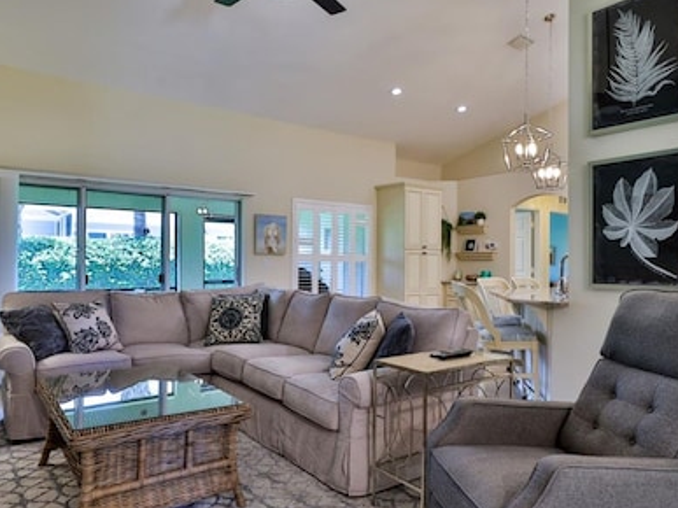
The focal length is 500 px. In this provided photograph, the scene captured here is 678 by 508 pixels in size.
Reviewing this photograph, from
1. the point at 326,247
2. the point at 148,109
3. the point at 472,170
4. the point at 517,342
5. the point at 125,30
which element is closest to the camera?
the point at 517,342

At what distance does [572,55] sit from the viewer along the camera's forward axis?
342 cm

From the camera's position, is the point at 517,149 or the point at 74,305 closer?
the point at 74,305

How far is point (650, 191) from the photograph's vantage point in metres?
2.99

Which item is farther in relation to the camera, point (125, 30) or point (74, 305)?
point (125, 30)

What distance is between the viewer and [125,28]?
461 centimetres

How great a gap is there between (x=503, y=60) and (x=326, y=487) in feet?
17.9

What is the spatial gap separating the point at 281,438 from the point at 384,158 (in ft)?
18.4

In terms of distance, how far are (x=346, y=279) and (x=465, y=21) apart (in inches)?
147

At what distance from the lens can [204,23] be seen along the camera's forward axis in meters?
4.69

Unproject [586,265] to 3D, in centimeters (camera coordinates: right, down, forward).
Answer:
(163, 8, 330)

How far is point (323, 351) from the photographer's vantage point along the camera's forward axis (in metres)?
3.79

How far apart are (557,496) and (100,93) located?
5.64 meters

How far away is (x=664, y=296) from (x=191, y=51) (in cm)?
475

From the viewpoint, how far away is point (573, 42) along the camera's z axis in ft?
11.2

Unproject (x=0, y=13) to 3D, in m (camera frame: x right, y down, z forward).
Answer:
(-2.82, -2.00, 4.18)

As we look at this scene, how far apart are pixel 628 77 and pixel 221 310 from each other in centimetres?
346

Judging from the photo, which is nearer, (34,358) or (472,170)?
(34,358)

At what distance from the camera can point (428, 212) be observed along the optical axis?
754 cm

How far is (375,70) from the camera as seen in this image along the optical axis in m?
5.89

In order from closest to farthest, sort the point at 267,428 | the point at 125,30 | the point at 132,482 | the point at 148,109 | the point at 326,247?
the point at 132,482 < the point at 267,428 < the point at 125,30 < the point at 148,109 < the point at 326,247

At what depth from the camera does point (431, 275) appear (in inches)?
299

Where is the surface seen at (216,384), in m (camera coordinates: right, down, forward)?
(-0.95, 1.01, 3.81)
